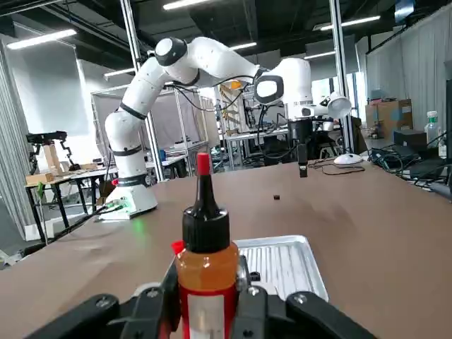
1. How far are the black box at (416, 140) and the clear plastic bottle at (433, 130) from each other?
8.0 inches
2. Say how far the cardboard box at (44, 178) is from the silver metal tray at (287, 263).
123.4 inches
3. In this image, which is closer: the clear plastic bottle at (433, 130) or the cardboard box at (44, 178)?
the clear plastic bottle
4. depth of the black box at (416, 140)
48.5 inches
